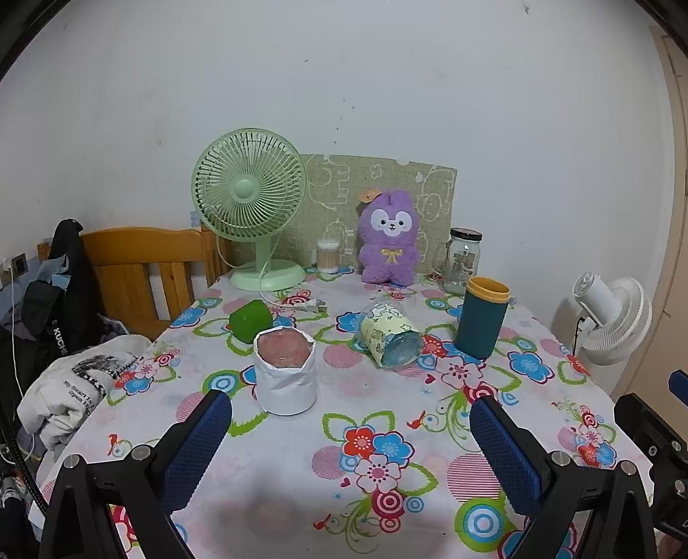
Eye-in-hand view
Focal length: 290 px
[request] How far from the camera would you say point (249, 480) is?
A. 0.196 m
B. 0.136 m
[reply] A. 0.196 m
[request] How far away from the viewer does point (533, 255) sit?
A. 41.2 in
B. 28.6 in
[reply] B. 28.6 in
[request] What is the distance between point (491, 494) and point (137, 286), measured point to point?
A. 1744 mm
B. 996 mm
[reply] B. 996 mm
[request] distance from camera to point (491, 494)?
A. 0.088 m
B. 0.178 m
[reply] B. 0.178 m
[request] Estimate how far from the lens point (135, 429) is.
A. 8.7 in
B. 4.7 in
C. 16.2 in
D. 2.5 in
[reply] A. 8.7 in
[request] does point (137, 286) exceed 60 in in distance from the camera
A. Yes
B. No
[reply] B. No
